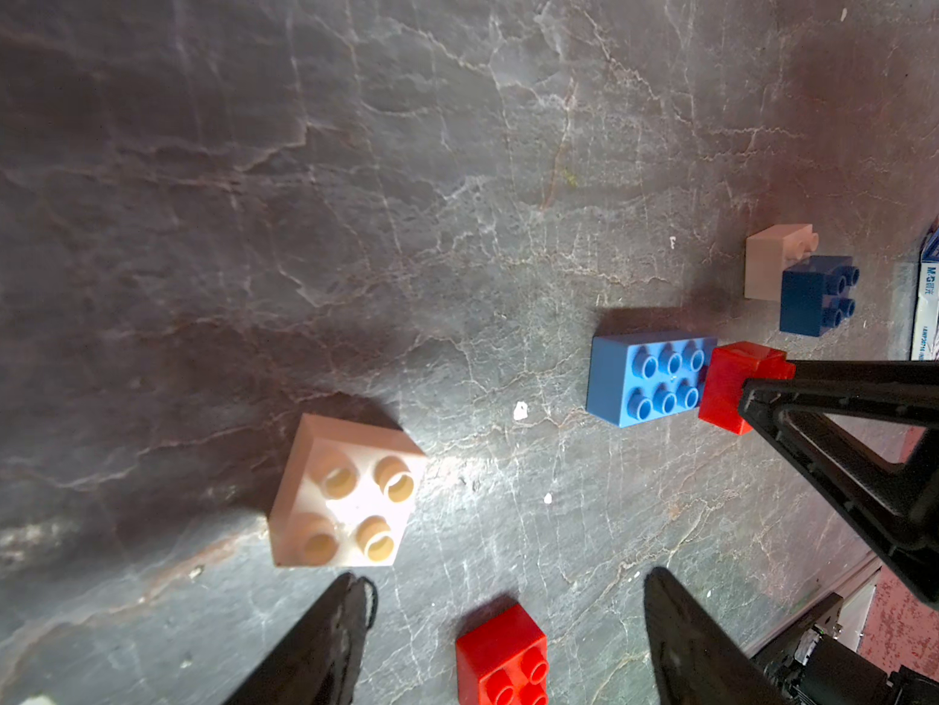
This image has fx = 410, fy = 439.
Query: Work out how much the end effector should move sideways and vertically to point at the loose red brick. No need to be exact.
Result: right by 0 cm, then down by 8 cm
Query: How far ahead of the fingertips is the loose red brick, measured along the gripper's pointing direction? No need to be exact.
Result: 3 cm
